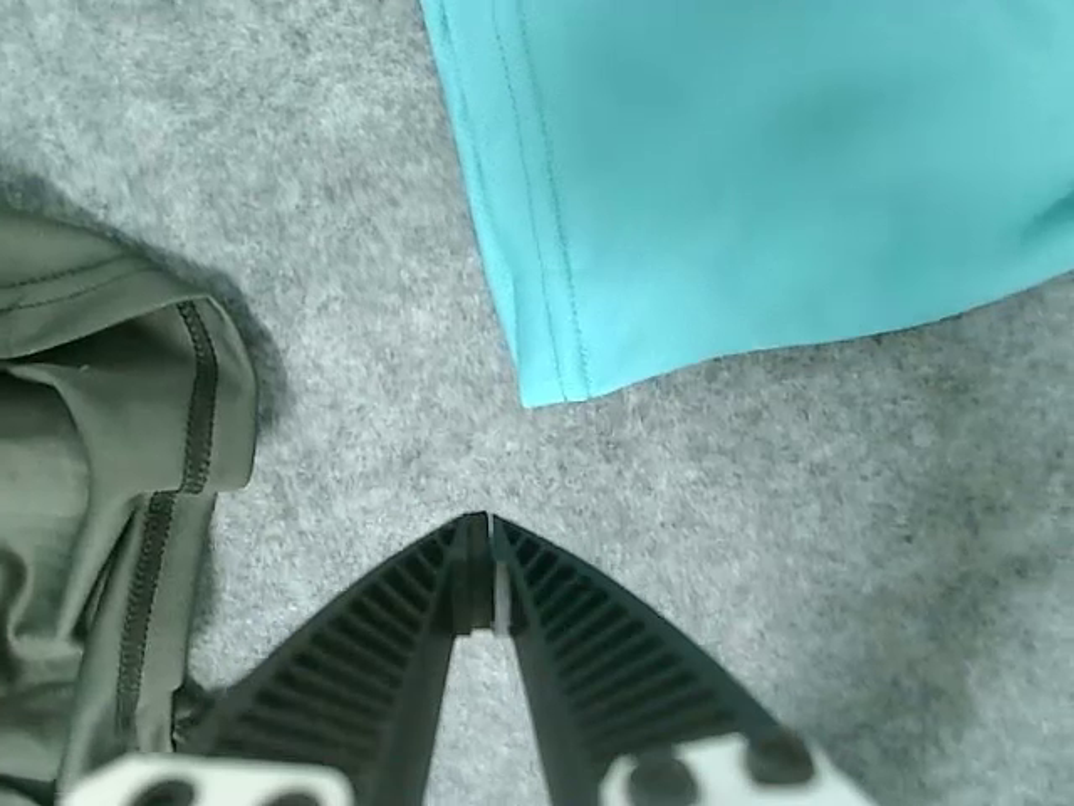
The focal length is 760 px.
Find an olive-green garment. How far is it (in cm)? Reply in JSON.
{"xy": [125, 368], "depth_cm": 20.7}
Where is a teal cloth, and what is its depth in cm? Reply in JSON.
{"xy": [707, 177], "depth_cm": 20.1}
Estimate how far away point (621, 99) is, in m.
0.197
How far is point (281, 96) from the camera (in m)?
0.200
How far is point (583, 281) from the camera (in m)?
0.208
